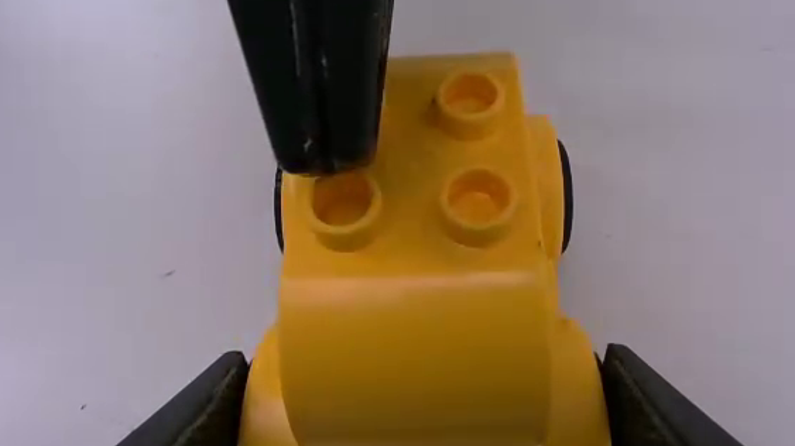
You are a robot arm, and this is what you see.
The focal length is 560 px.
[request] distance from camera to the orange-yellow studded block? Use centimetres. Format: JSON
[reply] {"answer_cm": 7.2}
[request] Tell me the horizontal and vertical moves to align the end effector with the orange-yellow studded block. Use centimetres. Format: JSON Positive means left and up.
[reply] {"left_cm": 0.1, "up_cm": 2.2}
